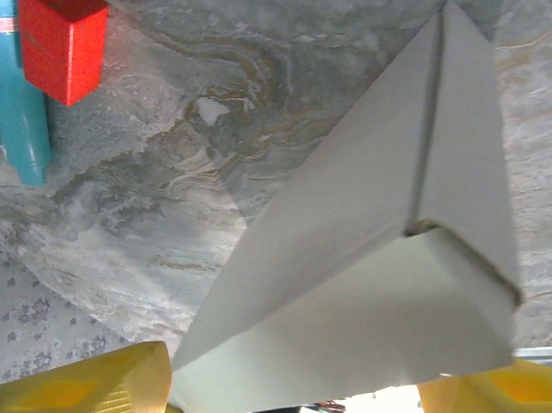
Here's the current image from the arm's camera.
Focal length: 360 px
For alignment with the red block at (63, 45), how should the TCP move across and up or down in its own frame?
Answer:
left 11.8 centimetres, then up 7.6 centimetres
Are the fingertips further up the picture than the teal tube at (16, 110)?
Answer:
no
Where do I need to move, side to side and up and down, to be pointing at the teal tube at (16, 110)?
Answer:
left 18.4 centimetres, then up 3.7 centimetres
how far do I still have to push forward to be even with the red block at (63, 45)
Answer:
approx. 13.8 centimetres
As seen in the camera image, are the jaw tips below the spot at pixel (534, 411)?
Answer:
no
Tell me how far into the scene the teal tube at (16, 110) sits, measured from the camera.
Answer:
approx. 24.0 centimetres
